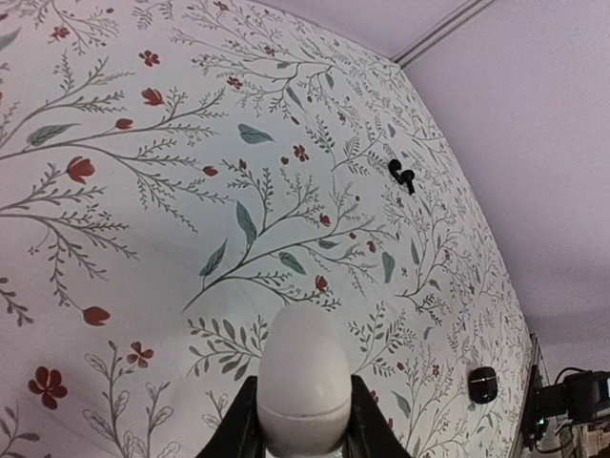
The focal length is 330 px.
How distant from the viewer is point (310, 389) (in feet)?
0.219

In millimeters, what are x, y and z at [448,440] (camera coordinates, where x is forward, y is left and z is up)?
(243, -140, -206)

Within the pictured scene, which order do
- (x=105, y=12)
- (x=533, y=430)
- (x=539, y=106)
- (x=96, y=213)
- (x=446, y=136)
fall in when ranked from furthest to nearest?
1. (x=446, y=136)
2. (x=539, y=106)
3. (x=533, y=430)
4. (x=105, y=12)
5. (x=96, y=213)

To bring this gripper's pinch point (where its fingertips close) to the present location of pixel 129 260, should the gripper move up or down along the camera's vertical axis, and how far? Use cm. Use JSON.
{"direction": "up", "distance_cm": 3.5}

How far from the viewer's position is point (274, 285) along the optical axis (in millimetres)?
193

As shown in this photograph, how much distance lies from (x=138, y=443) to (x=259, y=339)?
0.086 metres

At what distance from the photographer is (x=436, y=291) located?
32.8cm

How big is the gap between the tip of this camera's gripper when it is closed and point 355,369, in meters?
0.129

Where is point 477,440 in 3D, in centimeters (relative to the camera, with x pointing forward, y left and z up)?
(27.6, -19.9, -24.4)

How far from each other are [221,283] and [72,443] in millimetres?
111

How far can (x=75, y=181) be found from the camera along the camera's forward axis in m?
0.135

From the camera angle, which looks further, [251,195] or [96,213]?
[251,195]

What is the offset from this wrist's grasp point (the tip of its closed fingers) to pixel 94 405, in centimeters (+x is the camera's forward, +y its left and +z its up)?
(0.9, 8.7, -2.4)

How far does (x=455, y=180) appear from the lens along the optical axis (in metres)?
0.549

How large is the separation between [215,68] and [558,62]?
67.9 centimetres

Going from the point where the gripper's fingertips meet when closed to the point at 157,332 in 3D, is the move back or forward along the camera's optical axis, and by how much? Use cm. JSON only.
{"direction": "forward", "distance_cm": 4.2}

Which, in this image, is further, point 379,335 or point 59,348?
point 379,335

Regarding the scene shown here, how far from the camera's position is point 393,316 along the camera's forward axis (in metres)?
0.259

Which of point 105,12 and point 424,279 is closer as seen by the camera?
point 105,12

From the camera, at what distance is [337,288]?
22.8cm

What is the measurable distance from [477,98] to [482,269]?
0.391 meters

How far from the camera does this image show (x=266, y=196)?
0.718ft

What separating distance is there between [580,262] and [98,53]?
2.748 ft

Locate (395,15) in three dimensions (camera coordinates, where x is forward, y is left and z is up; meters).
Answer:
(0.520, -0.179, 0.402)

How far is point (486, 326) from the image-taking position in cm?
39.8

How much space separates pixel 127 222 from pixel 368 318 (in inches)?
7.05

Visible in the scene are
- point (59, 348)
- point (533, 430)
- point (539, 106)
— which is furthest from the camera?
point (539, 106)
